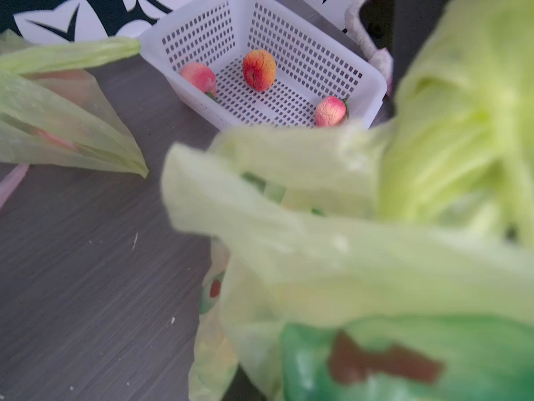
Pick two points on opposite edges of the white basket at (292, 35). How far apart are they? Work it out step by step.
True size ~ 36.1 cm
Edges: (150, 64), (369, 64)
Size in pixels = 369 - 150 = 219 px
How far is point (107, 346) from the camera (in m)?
0.270
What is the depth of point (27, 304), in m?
0.272
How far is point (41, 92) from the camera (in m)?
0.238
